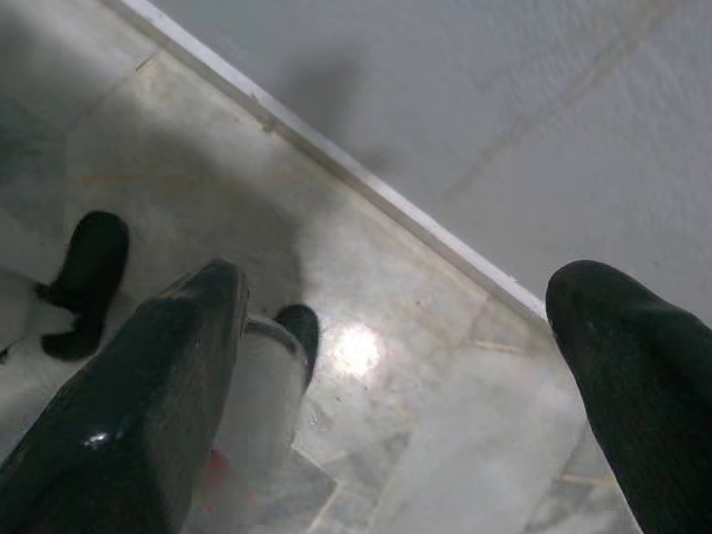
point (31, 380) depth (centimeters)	61
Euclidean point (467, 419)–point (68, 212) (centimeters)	57
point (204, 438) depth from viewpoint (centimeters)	8
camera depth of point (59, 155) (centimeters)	60
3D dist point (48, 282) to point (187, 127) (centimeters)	26
